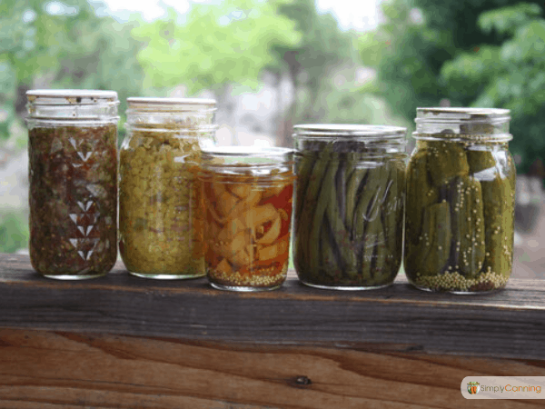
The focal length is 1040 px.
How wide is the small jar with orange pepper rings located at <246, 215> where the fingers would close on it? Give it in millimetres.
approx. 66 millimeters
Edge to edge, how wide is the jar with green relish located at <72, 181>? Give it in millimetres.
approx. 63 millimeters
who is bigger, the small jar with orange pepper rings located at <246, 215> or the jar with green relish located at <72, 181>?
the jar with green relish
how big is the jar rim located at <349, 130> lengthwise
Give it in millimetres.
approx. 82 millimeters
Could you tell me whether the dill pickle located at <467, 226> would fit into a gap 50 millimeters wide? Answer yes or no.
yes
